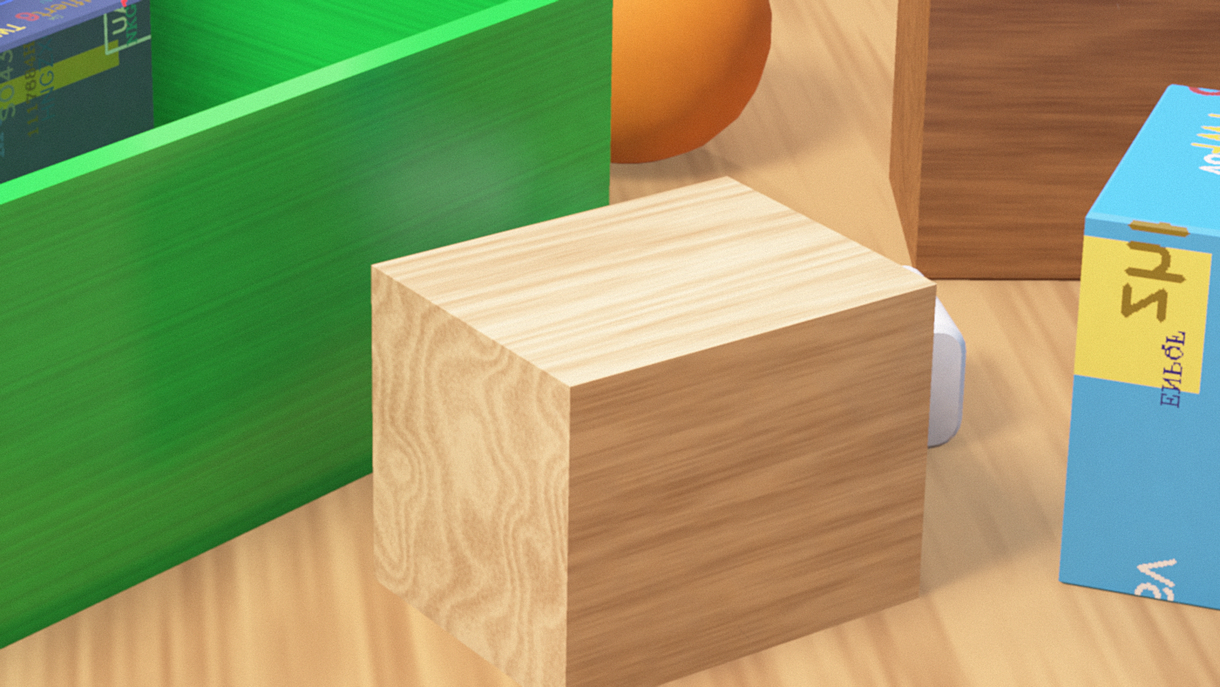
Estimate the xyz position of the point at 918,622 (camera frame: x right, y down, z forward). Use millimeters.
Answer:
(50, 45, 618)

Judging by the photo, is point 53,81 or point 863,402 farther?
point 53,81

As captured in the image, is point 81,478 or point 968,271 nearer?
point 81,478

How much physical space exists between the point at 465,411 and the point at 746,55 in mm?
210

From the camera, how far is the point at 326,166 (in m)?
0.63

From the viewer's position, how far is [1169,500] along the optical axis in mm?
617

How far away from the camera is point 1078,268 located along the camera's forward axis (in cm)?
74.6

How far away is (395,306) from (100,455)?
54 mm

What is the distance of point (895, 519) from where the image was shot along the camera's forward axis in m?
0.61

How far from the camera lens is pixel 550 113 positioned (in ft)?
2.21

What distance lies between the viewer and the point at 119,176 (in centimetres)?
59.5

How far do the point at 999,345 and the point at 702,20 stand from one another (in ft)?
0.33

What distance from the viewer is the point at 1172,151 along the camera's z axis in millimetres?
629

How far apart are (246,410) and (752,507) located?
93mm

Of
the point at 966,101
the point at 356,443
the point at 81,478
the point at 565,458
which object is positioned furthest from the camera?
the point at 966,101

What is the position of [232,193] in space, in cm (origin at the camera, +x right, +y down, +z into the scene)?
(-6.1, -2.4, 61.6)

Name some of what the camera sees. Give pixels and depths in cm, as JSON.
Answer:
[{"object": "block", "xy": [649, 436], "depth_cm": 57.7}]

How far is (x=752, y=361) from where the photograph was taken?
23.00 inches
